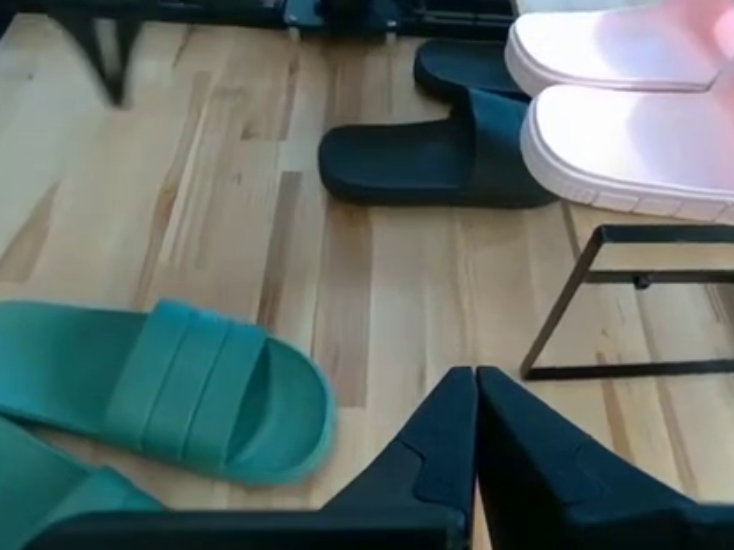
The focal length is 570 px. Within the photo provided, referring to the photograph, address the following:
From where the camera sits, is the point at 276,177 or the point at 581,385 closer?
the point at 581,385

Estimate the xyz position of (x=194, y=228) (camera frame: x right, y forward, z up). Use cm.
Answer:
(-14.4, 50.7, 3.9)

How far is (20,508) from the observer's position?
35.1 centimetres

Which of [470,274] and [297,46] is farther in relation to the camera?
[297,46]

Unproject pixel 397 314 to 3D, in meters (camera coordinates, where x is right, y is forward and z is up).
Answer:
(0.026, 0.456, -0.032)

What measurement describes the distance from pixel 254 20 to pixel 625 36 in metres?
0.430

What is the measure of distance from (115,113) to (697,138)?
51.8 cm

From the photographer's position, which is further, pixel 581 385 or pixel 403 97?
pixel 403 97

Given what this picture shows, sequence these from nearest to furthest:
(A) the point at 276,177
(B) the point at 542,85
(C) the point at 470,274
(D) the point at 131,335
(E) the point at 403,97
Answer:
(B) the point at 542,85 < (D) the point at 131,335 < (C) the point at 470,274 < (A) the point at 276,177 < (E) the point at 403,97

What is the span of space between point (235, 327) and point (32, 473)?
0.477 feet

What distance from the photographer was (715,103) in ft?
1.100

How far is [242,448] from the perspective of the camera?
37.2 centimetres

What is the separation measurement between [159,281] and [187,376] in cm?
13.4

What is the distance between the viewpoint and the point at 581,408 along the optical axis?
40.9 centimetres

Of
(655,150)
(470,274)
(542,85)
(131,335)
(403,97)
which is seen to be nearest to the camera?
(655,150)

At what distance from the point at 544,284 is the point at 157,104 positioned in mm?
414

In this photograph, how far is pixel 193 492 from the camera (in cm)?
38.3

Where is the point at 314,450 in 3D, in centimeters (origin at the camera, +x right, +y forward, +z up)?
(-3.2, 37.0, -11.3)

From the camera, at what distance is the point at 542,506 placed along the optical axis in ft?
0.203

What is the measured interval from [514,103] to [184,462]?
401mm

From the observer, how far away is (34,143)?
0.564 m

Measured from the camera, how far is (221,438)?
1.169 feet

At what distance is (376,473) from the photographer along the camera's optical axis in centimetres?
6.5
